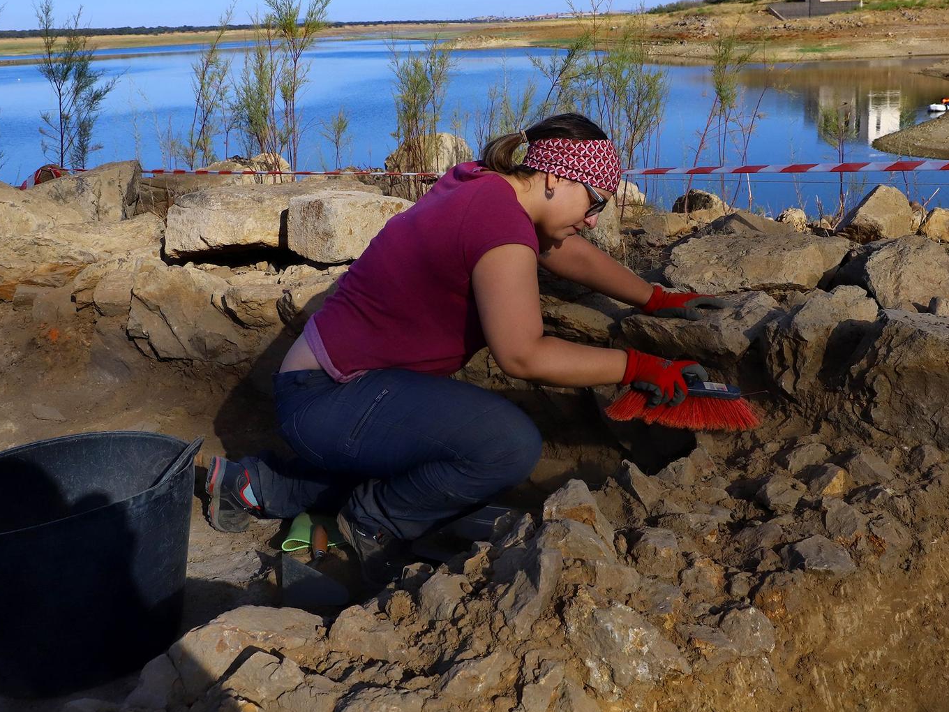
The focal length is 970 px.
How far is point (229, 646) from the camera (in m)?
1.894
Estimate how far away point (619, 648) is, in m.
1.837
